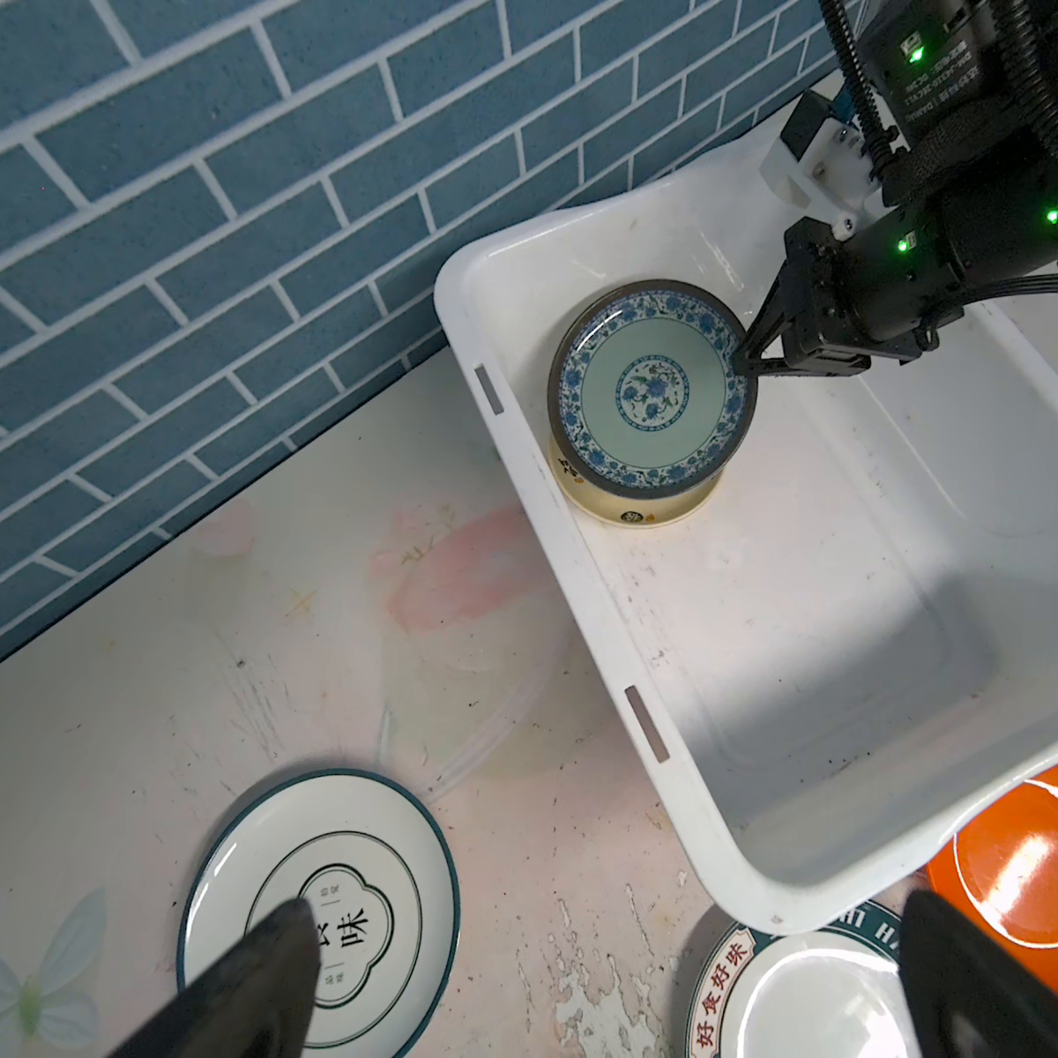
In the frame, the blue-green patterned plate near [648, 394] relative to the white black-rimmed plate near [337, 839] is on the right.
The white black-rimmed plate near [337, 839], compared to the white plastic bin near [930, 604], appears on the left side in the image.
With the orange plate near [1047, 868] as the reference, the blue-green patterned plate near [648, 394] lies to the left in the picture.
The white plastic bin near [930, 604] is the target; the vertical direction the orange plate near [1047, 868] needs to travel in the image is up.
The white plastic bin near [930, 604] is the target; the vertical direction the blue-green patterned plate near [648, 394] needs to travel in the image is down.
